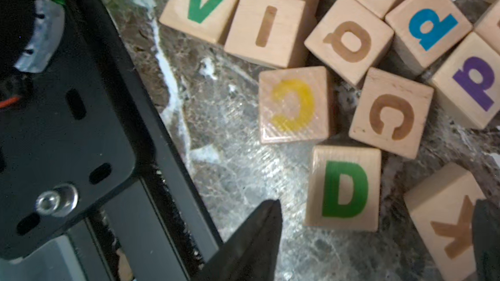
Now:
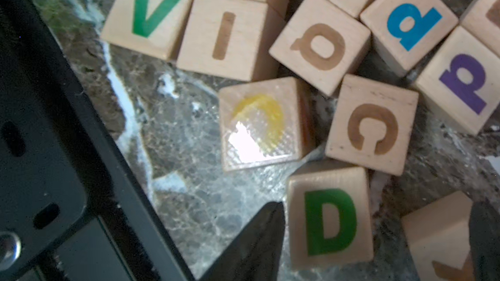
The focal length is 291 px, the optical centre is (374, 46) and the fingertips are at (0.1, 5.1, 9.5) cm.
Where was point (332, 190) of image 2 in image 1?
[350, 164]
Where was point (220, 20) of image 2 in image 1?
[263, 13]
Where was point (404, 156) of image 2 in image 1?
[417, 143]
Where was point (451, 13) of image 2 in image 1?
[466, 20]
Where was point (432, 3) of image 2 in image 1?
[449, 10]
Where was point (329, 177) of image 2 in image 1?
[349, 153]
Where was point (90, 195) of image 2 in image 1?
[138, 159]
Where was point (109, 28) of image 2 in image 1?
[168, 13]
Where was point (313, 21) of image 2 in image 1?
[344, 19]
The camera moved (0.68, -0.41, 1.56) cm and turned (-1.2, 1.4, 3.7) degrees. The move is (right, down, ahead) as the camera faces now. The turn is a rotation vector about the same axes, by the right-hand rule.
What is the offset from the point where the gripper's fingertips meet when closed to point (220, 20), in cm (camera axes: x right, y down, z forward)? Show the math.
Same point in image 1: (263, 13)
Lens distortion: small
With the camera's turn undone = (263, 13) rotated by (1.2, -1.4, -3.7) degrees = (252, 14)
Shift in x = 252 - 220 = 32 px
Pixels from centre = 252 - 374 = -122 px
Depth = (focal length * move right - pixels from centre * move ahead) / shift = (291 * 0.68 - (-122) * 1.56) / 32 = (197.88 - (-190.32)) / 32 = 388.2 / 32 = 12.1 cm
Right of the camera = (x - centre x) * depth / focal length = (220 - 374) * 12.1 / 291 = -6.4 cm
Down from the camera = (y - centre y) * depth / focal length = (20 - 46) * 12.1 / 291 = -1.1 cm
From the fingertips = (right, down, depth) - fingertips = (-6.4, -1.1, 12.1) - (0.1, 5.1, 9.5) = (-6.5, -6.2, 2.6) cm
Between the fingers? no
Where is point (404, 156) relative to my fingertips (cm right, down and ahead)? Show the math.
Same point in image 1: (417, 143)
Lens distortion: small
With the camera's turn undone = (417, 143) rotated by (1.2, -1.4, -3.7) degrees = (415, 133)
Shift in y = 133 - 156 = -23 px
Pixels from centre = 133 - 46 = 87 px
Depth = (focal length * move down - pixels from centre * move ahead) / shift = (291 * (-0.41) - 87 * 1.56) / (-23) = (-119.31 - 135.72) / (-23) = -255.03 / (-23) = 11.1 cm
Right of the camera ~ 1.1 cm
Down from the camera ~ 3.9 cm
From the fingertips = (right, down, depth) - fingertips = (1.1, 3.9, 11.1) - (0.1, 5.1, 9.5) = (1.0, -1.2, 1.6) cm
Between the fingers? no
